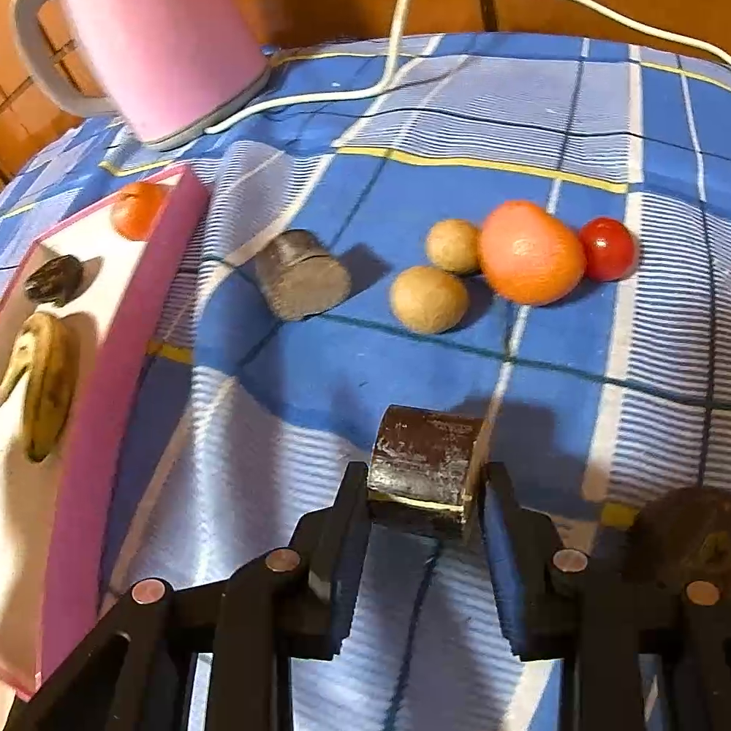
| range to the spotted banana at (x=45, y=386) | 0.17 m |
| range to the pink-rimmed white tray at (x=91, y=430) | 0.15 m |
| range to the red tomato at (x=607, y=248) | 0.16 m |
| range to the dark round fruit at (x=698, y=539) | 0.10 m |
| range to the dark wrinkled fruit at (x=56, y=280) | 0.22 m |
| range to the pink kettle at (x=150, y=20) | 0.22 m |
